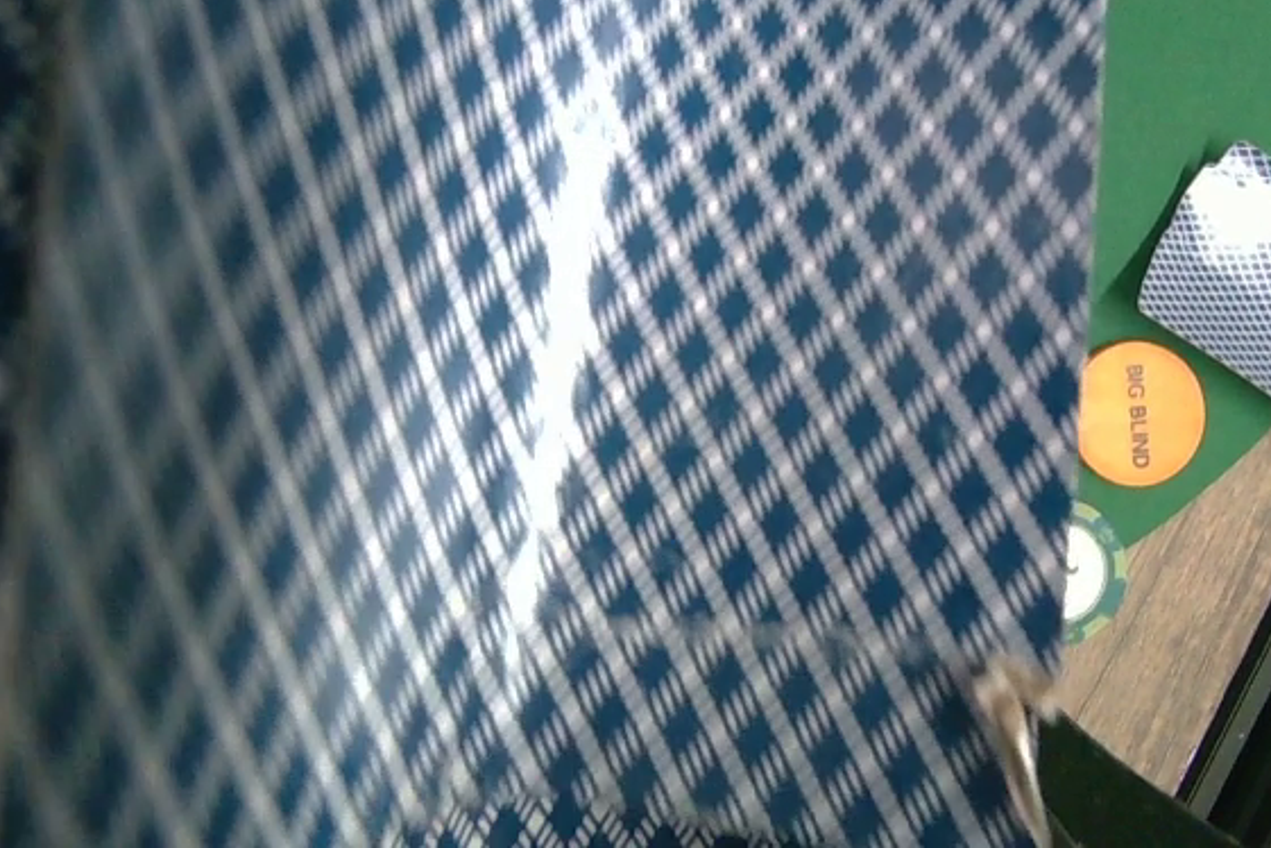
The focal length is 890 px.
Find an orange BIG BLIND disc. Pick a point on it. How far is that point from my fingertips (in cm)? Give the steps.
Where the fingertips would meet: pixel (694, 635), depth ≈ 9.5 cm
Orange BIG BLIND disc: pixel (1140, 427), depth ≈ 29.5 cm
Ahead = object depth − fingertip depth = 29.5 − 9.5 = 20.0 cm
Right of the fingertips ≈ 15.1 cm
Down from the fingertips ≈ 0.4 cm
Straight-line distance = √(ahead² + right² + down²) = √(20.0² + 15.1² + 0.4²) = 25.1 cm
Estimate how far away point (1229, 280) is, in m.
0.295
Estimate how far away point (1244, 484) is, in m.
0.305
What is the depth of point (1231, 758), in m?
0.307
